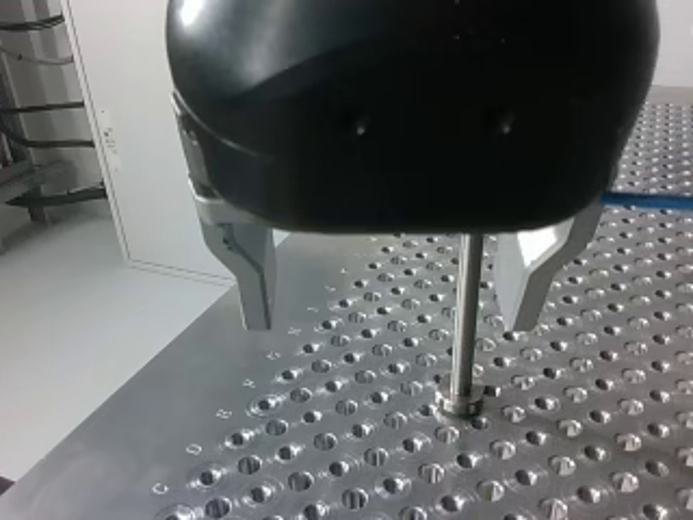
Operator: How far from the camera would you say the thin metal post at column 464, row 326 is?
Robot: 238 millimetres
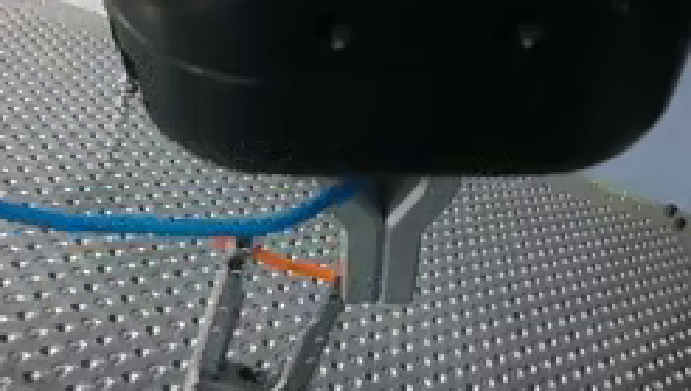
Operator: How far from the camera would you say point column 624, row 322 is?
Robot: 621 millimetres
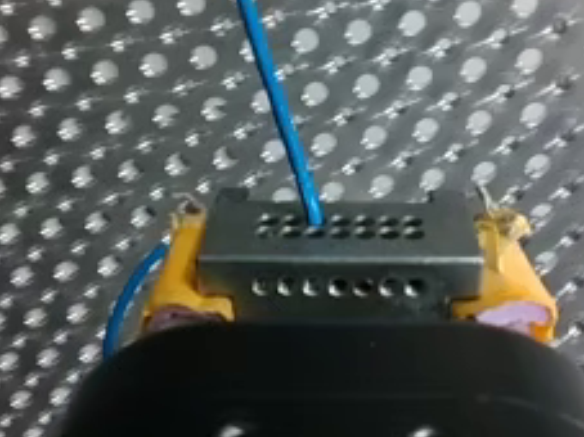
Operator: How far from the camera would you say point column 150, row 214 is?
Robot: 359 millimetres
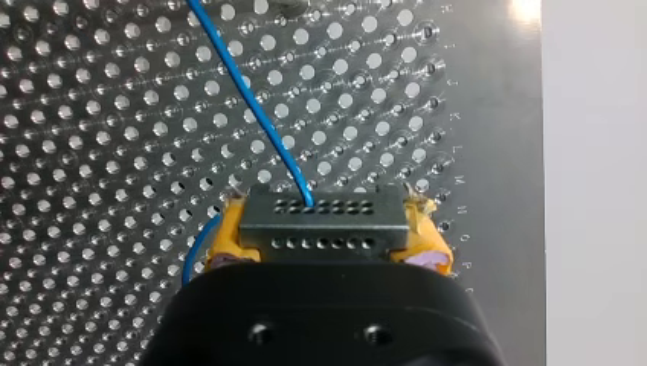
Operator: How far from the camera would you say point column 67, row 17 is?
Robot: 306 millimetres
